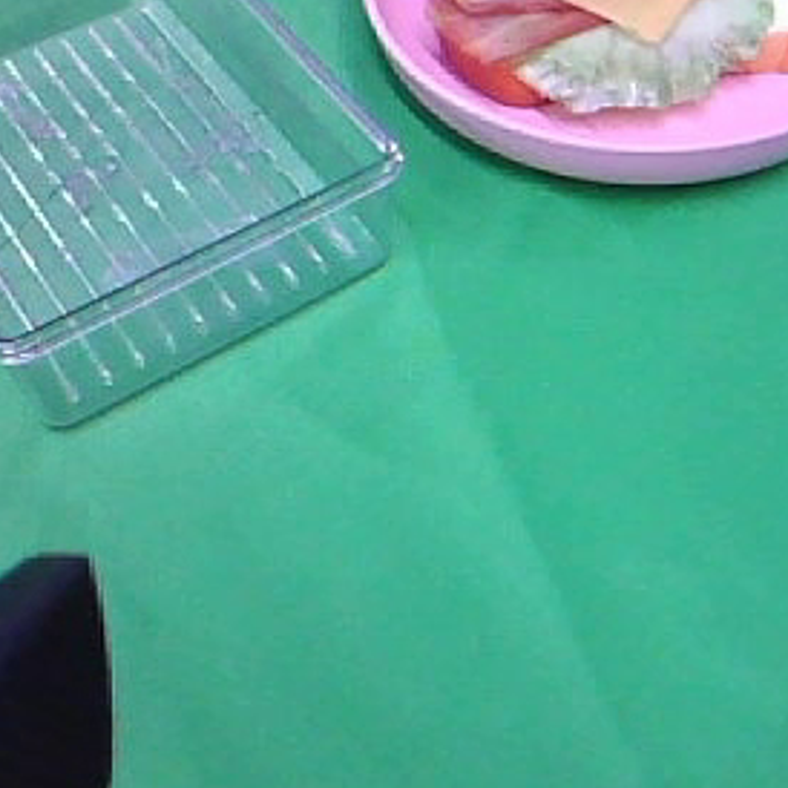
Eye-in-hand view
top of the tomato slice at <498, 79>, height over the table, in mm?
~23 millimetres
